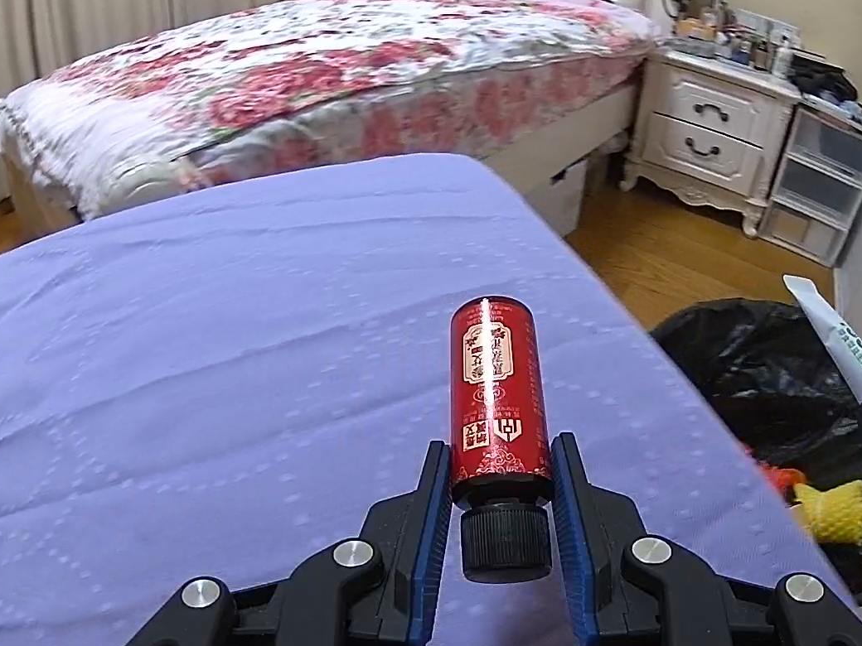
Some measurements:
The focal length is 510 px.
- gripper opening for the small red bottle (centimetres): 2.2
- depth to the bin (centimetres): 39.5
- nearest to cam (the tube|the small red bottle): small red bottle
